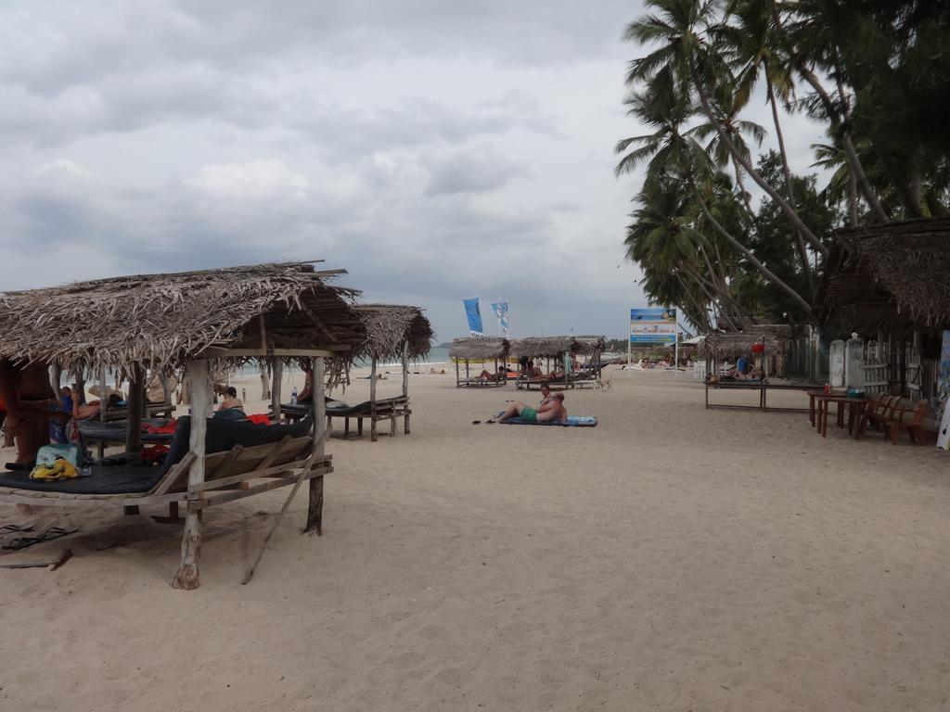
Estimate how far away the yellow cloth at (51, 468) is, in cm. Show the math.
Edges: (30, 474), (78, 469)
Physical size ≈ 32.4 cm
Apparent size = sqrt((78 - 30)^2 + (474 - 469)^2) = 48 px
Focal length ≈ 660 px
Distance from the camera = focal length * physical size / apparent size = 660 * 32.4 / 48 = 445.5 cm
